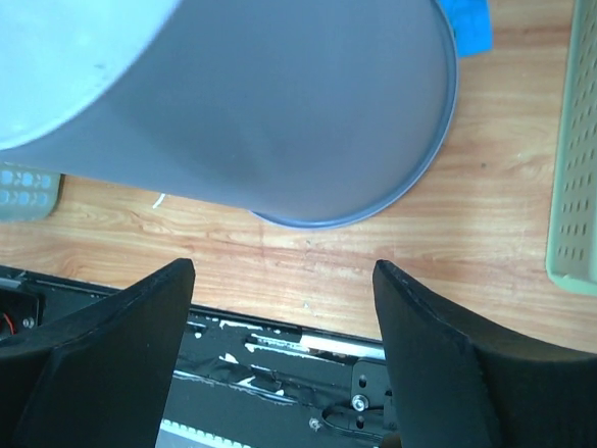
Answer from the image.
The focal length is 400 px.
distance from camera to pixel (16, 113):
10.9 centimetres
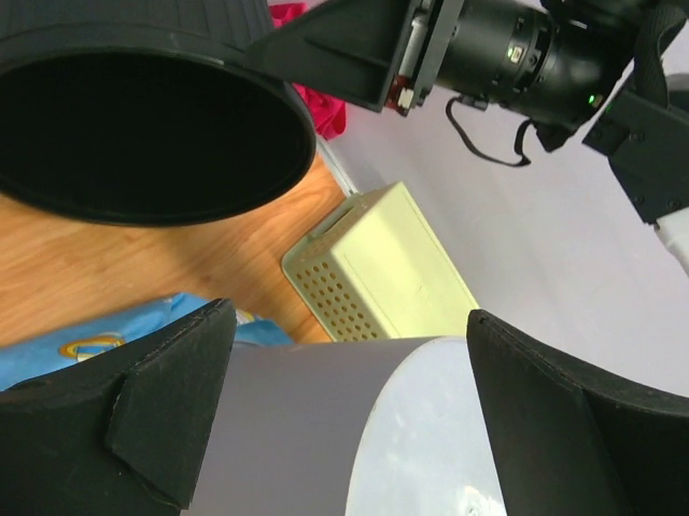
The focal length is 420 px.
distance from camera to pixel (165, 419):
9.6 centimetres
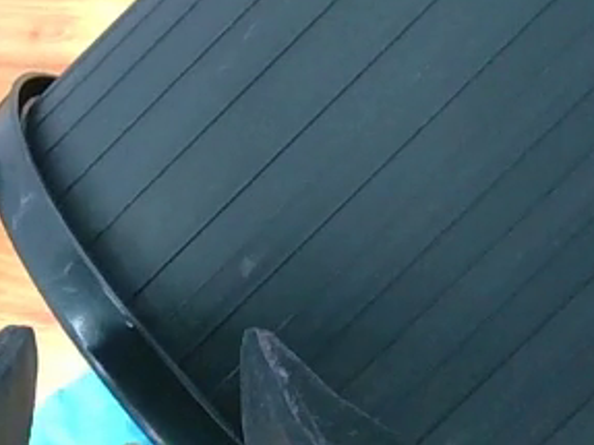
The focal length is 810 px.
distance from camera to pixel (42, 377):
44.0 centimetres
